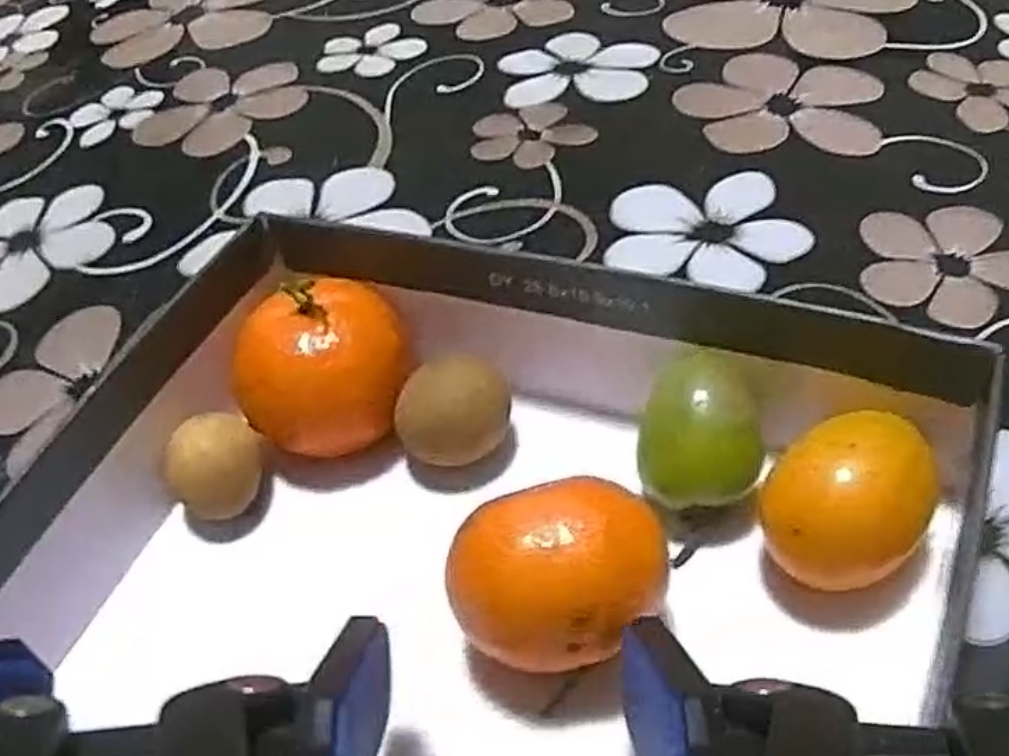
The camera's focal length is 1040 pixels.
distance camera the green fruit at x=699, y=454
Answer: Approx. 20.2 centimetres
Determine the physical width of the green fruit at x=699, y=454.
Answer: Approx. 2.4 centimetres
